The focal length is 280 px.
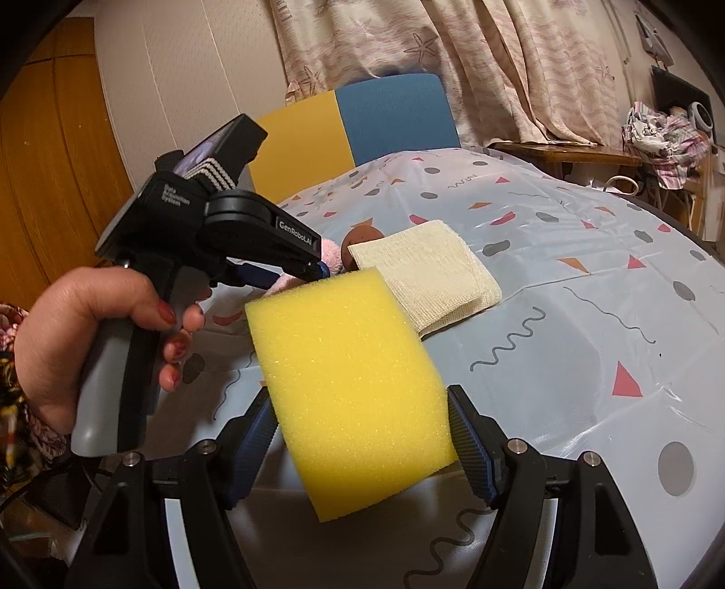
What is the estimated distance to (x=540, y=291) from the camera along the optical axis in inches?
7.26

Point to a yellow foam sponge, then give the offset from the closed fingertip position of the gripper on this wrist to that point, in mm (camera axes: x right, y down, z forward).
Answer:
[349, 385], offset (-5, -9, -22)

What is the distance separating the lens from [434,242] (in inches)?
8.67

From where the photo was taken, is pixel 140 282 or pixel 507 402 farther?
pixel 507 402

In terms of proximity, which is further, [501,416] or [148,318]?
[501,416]

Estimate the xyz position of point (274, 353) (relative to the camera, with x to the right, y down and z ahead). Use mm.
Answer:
(-36, 16, 113)

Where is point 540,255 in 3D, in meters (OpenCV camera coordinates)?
(0.171, -0.057, 0.219)

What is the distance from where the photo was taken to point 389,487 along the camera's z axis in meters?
0.086

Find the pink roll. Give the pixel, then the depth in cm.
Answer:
[329, 254], 25.4 cm

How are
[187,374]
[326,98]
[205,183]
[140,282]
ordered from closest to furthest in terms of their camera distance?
[140,282] → [205,183] → [187,374] → [326,98]

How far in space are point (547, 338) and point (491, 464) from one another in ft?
0.403

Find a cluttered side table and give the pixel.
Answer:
[657, 136]

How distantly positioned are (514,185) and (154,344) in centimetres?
49.6

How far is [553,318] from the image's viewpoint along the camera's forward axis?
160 mm

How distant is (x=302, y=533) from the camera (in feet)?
0.319

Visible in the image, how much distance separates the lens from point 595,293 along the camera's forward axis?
163mm

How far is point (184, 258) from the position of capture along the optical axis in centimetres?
12.0

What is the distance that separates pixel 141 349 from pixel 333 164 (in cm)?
93.2

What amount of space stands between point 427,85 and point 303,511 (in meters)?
1.135

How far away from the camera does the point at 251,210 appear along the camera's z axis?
12.0 centimetres
